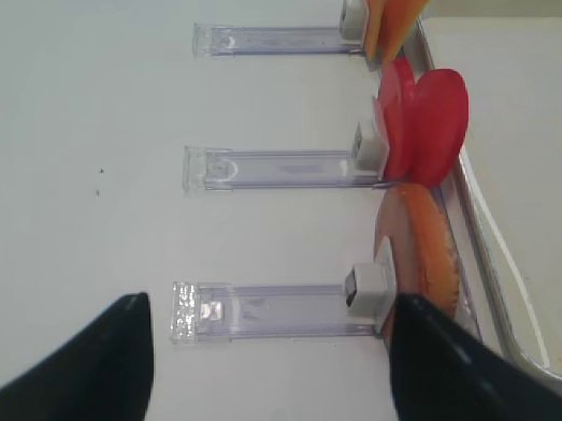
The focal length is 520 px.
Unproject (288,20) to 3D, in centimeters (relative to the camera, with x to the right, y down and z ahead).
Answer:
(0.7, -18.1, 49.6)

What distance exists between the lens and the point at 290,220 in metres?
0.372

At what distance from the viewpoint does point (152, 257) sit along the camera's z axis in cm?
35.1

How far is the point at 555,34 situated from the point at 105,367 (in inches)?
20.53

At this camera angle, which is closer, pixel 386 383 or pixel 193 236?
pixel 386 383

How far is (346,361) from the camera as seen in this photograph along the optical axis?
317mm

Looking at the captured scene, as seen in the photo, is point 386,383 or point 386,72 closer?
point 386,383

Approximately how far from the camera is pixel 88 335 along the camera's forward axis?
0.095m

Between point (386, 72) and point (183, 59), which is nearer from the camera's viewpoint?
point (386, 72)

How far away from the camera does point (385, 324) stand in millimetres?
309

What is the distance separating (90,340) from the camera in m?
0.093

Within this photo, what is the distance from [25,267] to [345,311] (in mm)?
209

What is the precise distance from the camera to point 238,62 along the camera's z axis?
462 millimetres

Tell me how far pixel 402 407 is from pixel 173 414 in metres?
0.216

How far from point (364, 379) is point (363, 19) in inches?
11.99

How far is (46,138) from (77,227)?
0.091 metres

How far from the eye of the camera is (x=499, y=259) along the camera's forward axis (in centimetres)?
36.0

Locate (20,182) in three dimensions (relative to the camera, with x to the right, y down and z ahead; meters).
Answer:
(-0.190, -0.021, 0.382)

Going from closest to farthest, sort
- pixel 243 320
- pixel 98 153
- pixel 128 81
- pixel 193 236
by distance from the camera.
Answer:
pixel 243 320 < pixel 193 236 < pixel 98 153 < pixel 128 81

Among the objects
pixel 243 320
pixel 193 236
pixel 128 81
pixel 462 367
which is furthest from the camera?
pixel 128 81

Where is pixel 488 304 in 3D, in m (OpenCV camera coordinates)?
(0.130, 0.059, 0.339)

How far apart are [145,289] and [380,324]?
0.148 m

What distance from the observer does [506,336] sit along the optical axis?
12.61 inches
